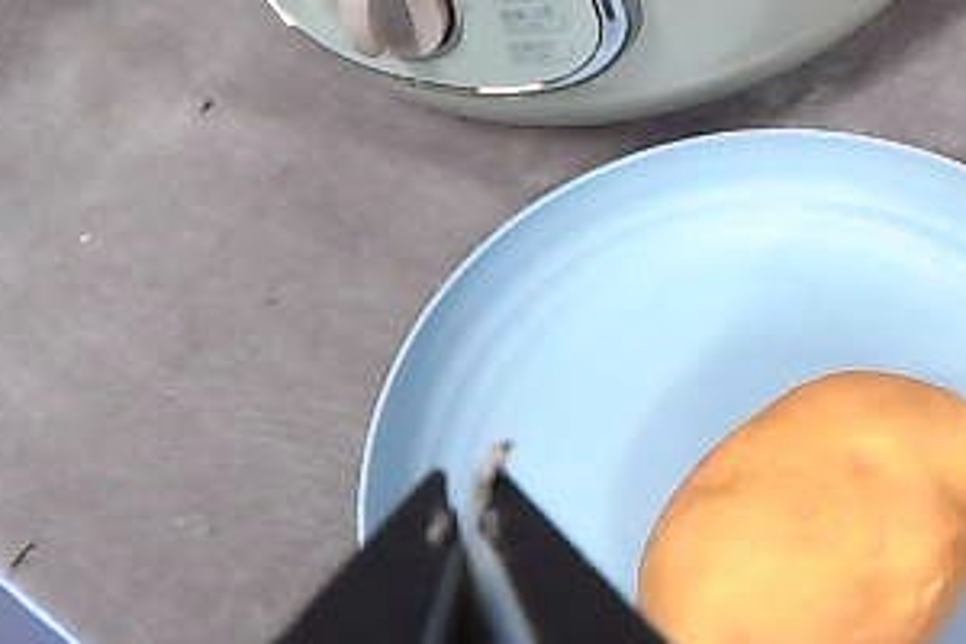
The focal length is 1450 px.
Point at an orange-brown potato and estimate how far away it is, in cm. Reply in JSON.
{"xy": [809, 555], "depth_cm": 29.8}
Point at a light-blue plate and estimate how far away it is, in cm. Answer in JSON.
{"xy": [710, 272], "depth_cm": 40.0}
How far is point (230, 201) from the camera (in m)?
0.465
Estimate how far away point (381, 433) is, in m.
0.384
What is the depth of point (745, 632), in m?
0.297
